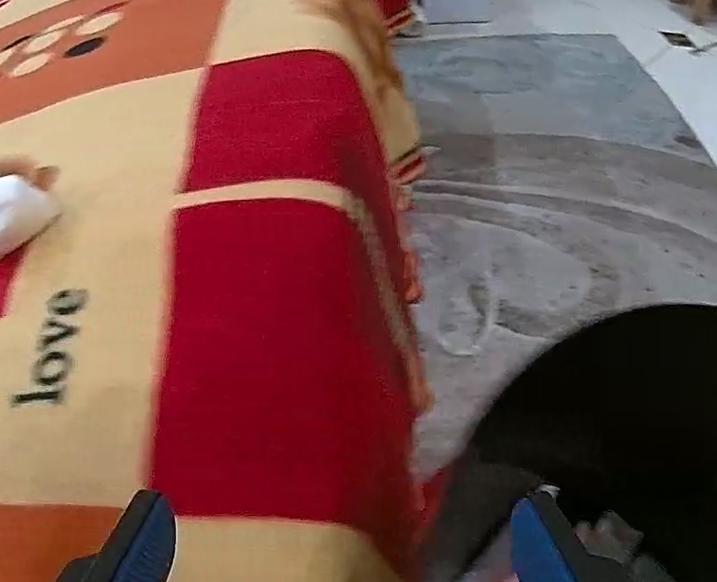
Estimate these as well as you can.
Guess how far the surface at <176, 326> is from the lens.
[a] 1.091 meters [b] 0.623 meters [c] 0.356 meters [d] 0.203 meters

d

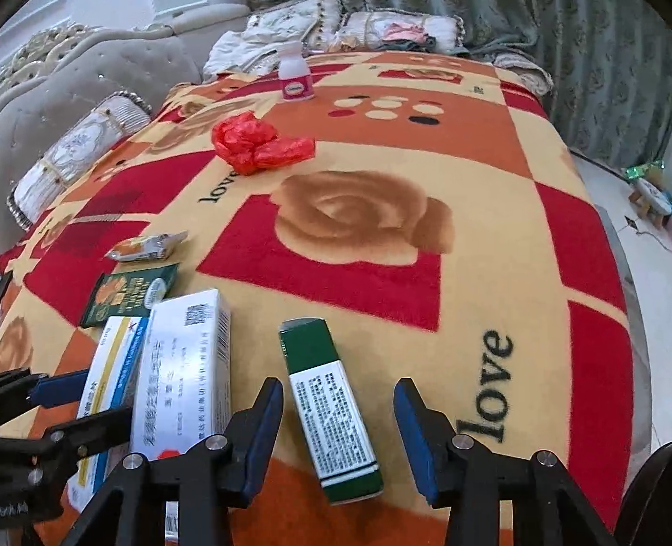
Guess how far the surface at <167, 165> is from the lens.
[a] 0.691 meters [b] 0.334 meters [c] 0.161 meters

b

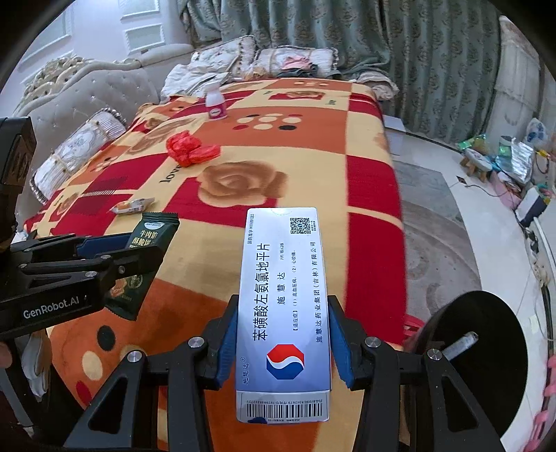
Guess how far the surface at <162, 396> is from the lens.
[a] 0.060 meters [b] 0.125 meters [c] 0.543 meters [d] 0.261 meters

b

